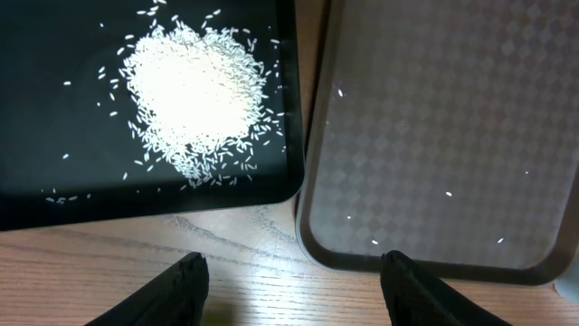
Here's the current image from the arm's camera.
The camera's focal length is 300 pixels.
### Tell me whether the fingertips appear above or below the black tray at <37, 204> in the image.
In the image, the fingertips are below the black tray at <37, 204>.

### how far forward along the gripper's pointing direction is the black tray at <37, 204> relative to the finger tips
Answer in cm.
Around 13.4 cm forward.

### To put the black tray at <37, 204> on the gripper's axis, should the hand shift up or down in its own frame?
Shift down.

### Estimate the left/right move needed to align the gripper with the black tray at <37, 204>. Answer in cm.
Close to 21.4 cm to the left.

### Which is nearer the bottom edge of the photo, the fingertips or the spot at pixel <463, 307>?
The spot at pixel <463, 307> is closer to the bottom edge than the fingertips.

